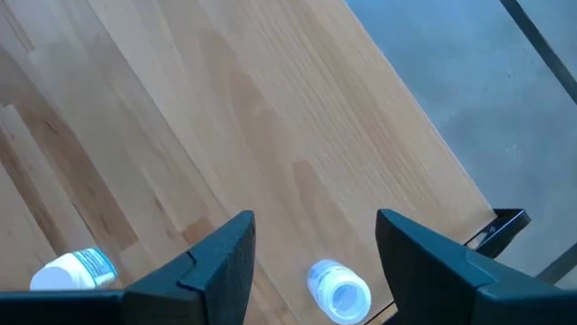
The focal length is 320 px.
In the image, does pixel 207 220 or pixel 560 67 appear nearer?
pixel 207 220

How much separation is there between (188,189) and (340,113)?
223mm

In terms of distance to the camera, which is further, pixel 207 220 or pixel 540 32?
pixel 540 32

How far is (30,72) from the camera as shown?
40.5 centimetres

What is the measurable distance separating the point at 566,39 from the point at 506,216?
5.910ft

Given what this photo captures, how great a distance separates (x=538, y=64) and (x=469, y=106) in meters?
0.427

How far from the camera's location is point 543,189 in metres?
1.392

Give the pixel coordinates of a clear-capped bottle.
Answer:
(339, 288)

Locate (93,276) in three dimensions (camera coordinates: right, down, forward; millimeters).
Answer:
(-202, 118, 330)

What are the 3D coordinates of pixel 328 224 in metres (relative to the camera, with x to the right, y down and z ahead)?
(0.033, 0.051, 0.269)

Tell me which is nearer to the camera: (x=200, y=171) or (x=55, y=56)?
(x=200, y=171)

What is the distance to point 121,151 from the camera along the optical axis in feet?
1.322

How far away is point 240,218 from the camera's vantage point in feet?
0.315

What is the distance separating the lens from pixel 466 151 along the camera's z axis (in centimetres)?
138.2

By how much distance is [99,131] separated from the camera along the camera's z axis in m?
0.404

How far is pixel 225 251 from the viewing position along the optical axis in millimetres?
73

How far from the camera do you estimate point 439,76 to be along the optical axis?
4.672ft

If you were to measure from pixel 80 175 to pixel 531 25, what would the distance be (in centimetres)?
191.5
